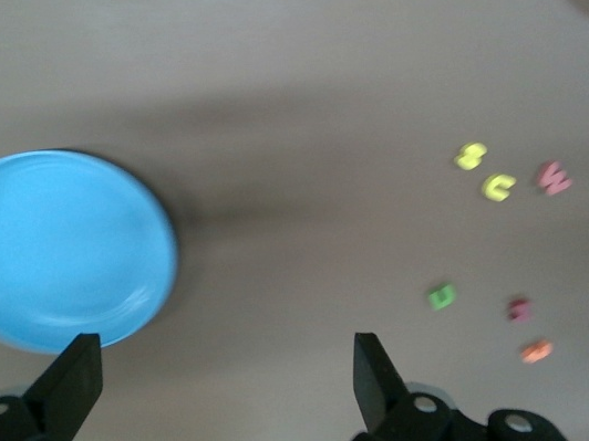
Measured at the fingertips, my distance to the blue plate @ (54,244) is 29.5 cm.
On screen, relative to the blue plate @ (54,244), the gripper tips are lower.
